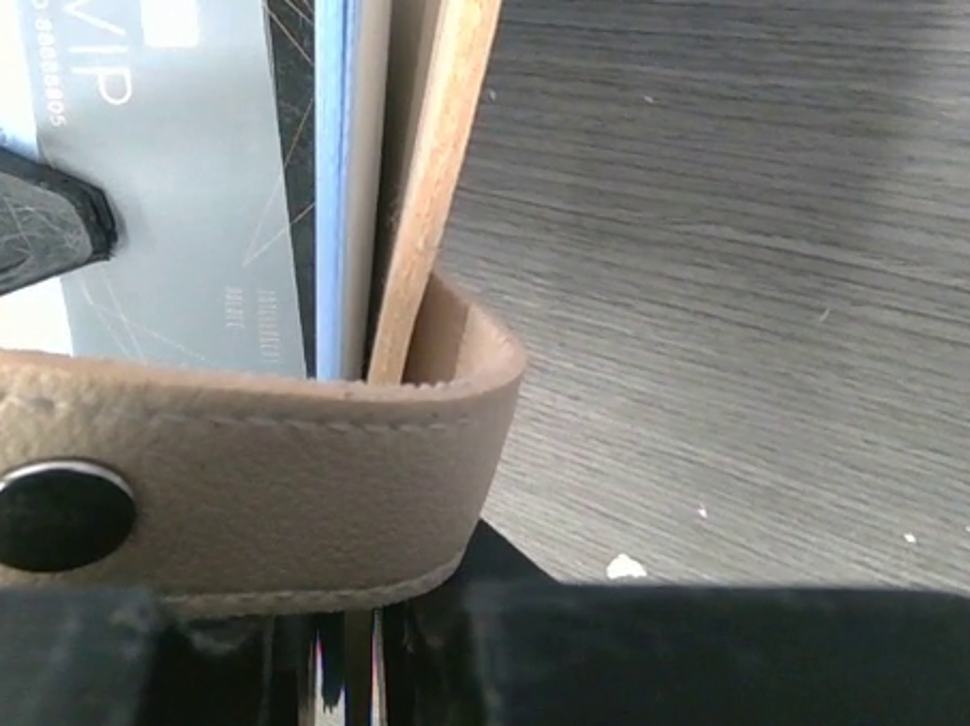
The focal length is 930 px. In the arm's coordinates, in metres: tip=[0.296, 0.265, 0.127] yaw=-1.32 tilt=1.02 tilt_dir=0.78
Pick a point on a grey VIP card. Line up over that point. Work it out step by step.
Grey VIP card: pixel (187, 133)
Going straight down, the gripper lands at: (637, 377)
Error right in the picture ~ -0.019 m
Error up in the picture ~ 0.047 m
Picture right, in the arm's axes = (cos(yaw), sin(yaw)) = (cos(-1.32), sin(-1.32)) = (0.248, -0.969)
Picture up, in the arm's axes = (-sin(yaw), cos(yaw)) = (0.969, 0.248)
Move = error right * picture right + error up * picture up = -0.019 * (0.248, -0.969) + 0.047 * (0.969, 0.248) = (0.041, 0.030) m
Goal = tip + move = (0.296, 0.265) + (0.041, 0.030) = (0.337, 0.295) m
Length of the move = sqrt(0.041**2 + 0.030**2) = 0.051 m
Lined up before moving (within 0.02 m)? 0.051 >= 0.02, so no
